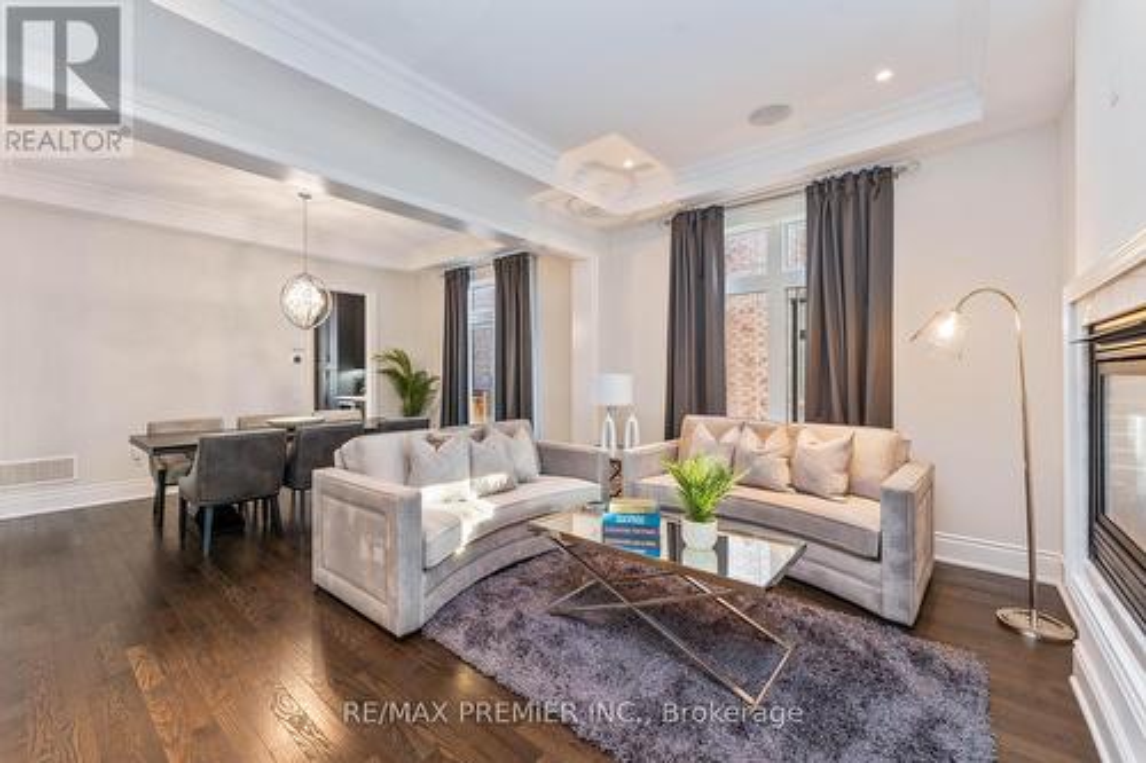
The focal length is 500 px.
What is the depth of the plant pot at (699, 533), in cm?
229.1
